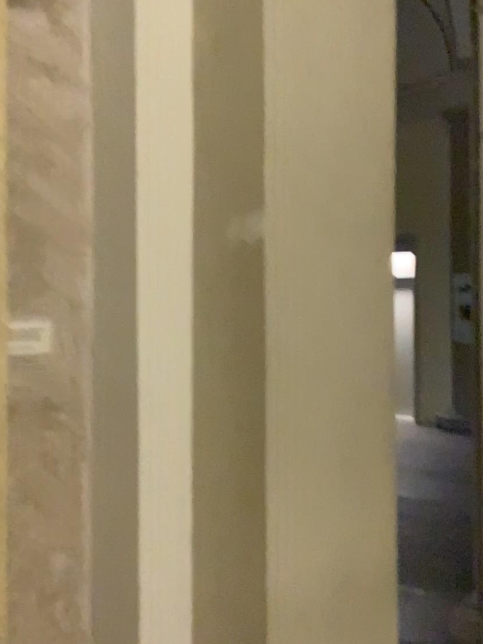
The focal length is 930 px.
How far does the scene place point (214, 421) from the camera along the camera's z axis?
6.90 ft

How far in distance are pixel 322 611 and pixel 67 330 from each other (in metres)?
0.89

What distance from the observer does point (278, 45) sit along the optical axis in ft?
6.77

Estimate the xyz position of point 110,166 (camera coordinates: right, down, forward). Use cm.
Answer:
(-29, -35, 206)

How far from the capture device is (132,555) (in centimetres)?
205

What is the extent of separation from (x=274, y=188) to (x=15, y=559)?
0.98m

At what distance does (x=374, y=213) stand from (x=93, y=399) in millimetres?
862

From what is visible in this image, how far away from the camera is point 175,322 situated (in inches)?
83.0

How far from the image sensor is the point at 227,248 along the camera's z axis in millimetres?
2071

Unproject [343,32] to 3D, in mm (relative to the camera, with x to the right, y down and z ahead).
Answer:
(251, -710, 2269)

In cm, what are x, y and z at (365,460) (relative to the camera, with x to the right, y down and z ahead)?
(31, 35, 236)

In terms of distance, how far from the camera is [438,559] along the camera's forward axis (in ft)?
15.2

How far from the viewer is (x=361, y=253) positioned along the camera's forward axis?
2336 millimetres

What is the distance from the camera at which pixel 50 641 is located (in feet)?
6.74

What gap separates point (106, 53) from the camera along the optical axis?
2.06 meters
